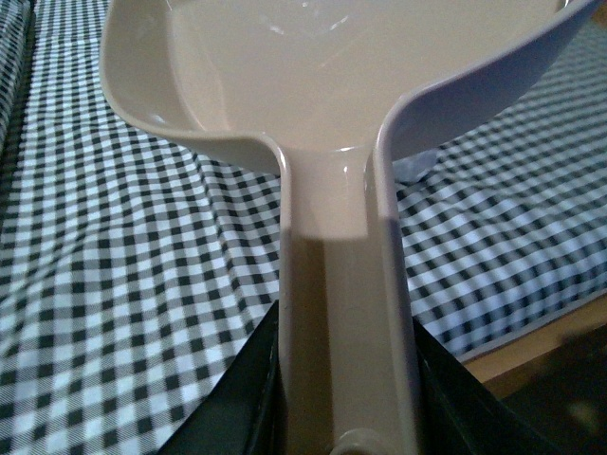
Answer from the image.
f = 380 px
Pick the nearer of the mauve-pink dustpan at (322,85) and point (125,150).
mauve-pink dustpan at (322,85)
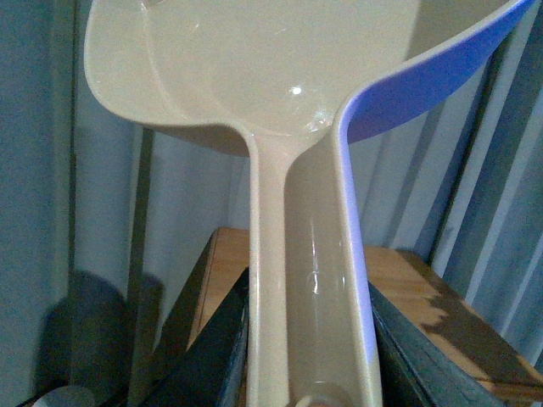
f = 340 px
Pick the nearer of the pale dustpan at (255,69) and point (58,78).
pale dustpan at (255,69)
